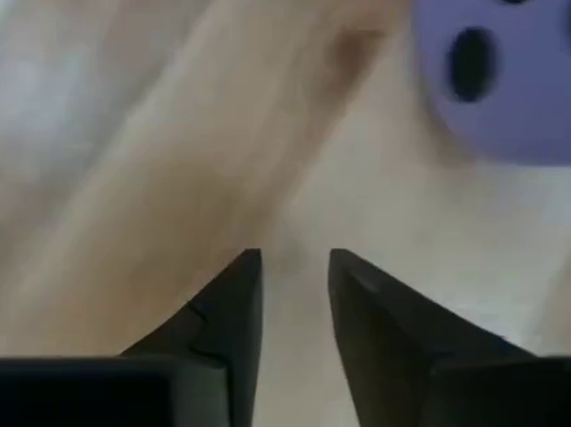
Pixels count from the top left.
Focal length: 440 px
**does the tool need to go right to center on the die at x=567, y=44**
yep

